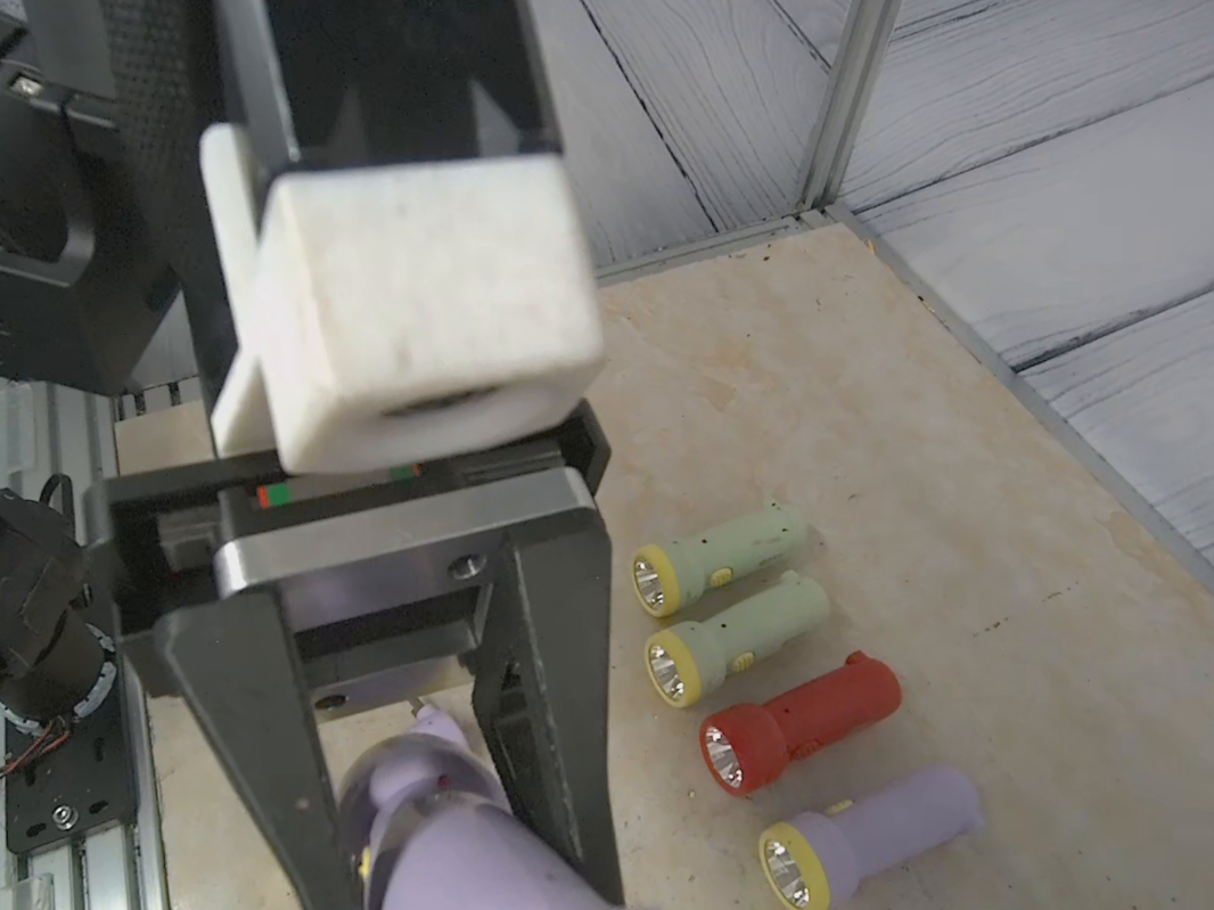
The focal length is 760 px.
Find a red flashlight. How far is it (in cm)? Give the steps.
Pixel: (770, 734)
Edge pixels: (710, 766), (891, 671)
Apparent size = √((891 - 710)² + (766 - 671)²) = 204 px
Actual size ≈ 12.4 cm
Distance = focal length × actual size / apparent size = 760 × 12.4 / 204 = 46.2 cm
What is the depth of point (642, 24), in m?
0.615
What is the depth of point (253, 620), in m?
0.128
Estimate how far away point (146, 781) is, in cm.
46.1
